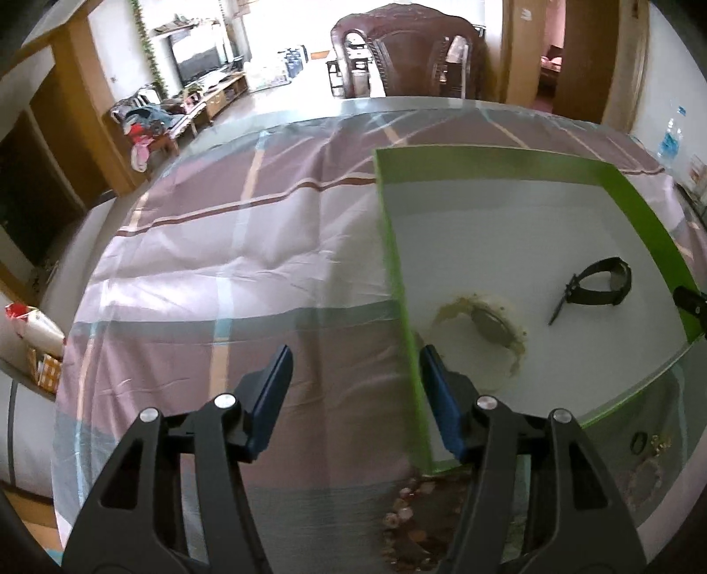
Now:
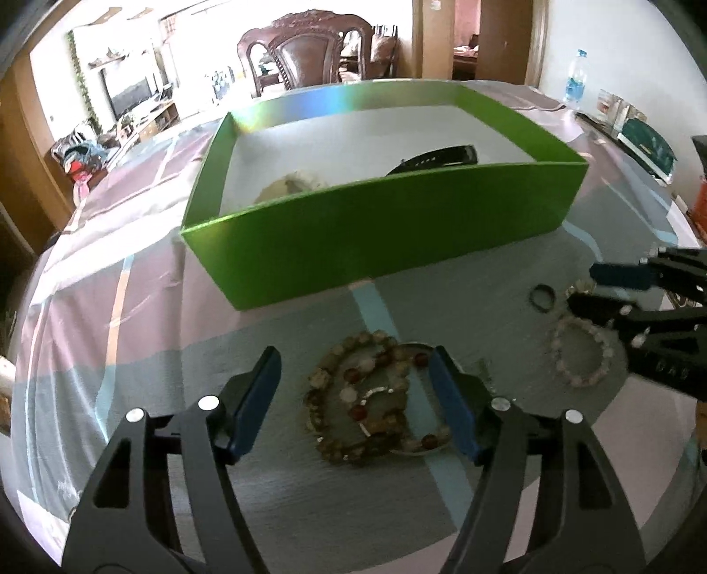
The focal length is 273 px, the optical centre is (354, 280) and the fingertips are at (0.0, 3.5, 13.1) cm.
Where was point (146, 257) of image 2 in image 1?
[255, 336]
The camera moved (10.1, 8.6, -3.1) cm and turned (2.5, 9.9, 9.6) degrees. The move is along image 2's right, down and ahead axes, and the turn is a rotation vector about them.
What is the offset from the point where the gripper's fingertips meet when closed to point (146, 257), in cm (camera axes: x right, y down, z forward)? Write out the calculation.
Match in image 1: (255, 336)
Lens distortion: too large to triangulate
Depth by eye ≈ 20.3 cm
Right of the camera ≈ -19.7 cm
Down from the camera ≈ -2.2 cm
From the fingertips = (right, down, depth) - fingertips = (-19.7, -2.2, 20.3) - (0.0, 3.5, 13.1) = (-19.7, -5.7, 7.2) cm
Would closing now pinch that exact spot? no
